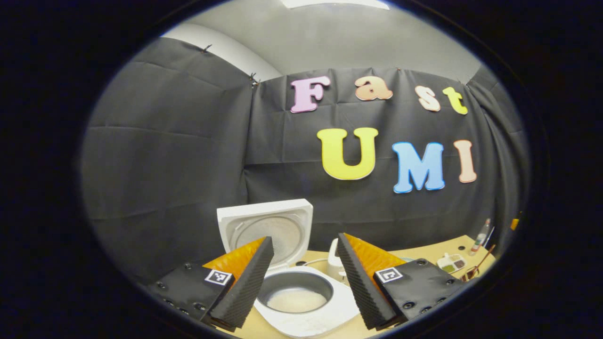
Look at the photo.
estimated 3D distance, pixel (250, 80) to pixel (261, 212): 54.9 in
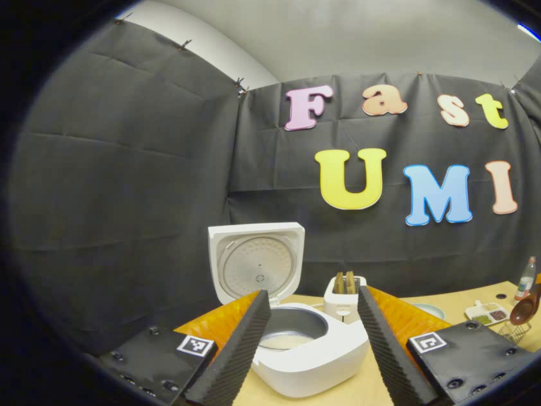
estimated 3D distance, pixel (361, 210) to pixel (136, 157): 42.3 in
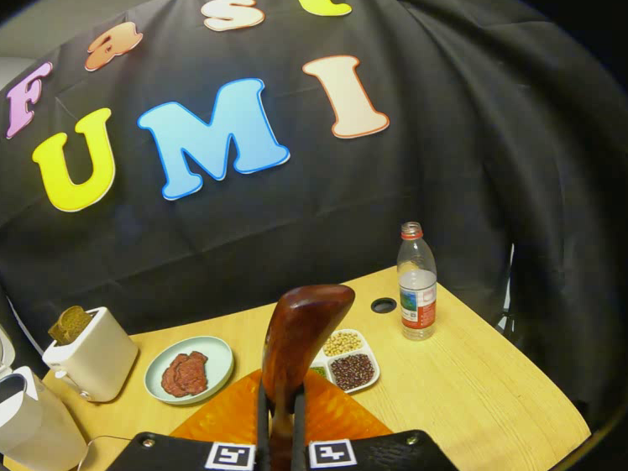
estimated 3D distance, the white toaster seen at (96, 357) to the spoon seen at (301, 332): 21.2 in
